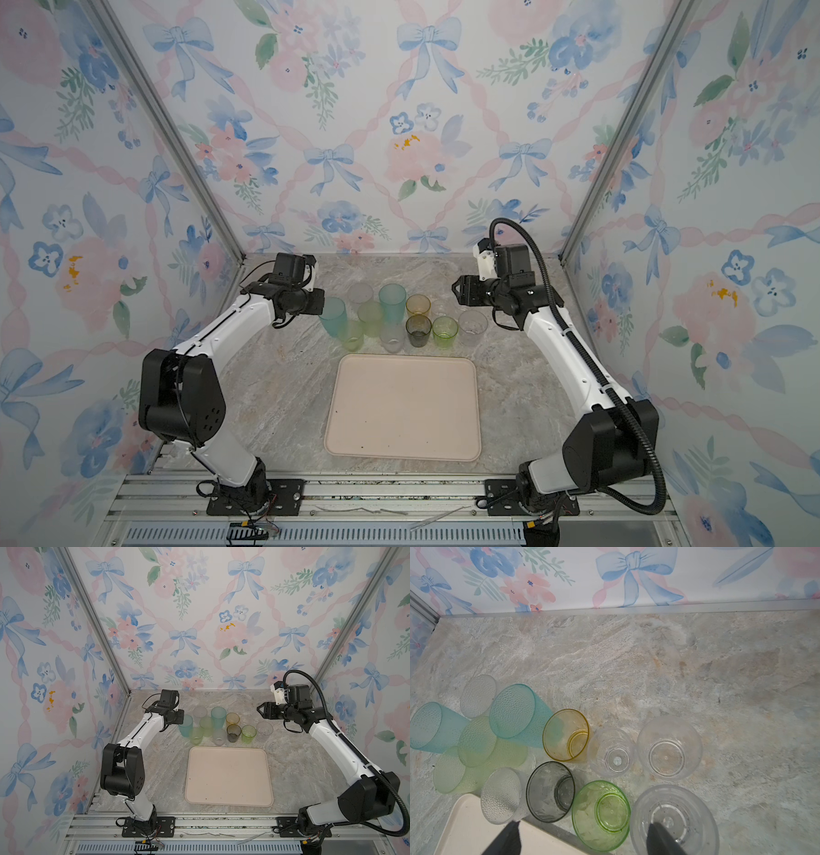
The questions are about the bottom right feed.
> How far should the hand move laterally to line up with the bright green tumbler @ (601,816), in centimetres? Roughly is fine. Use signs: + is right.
3
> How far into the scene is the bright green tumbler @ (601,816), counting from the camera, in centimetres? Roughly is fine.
32
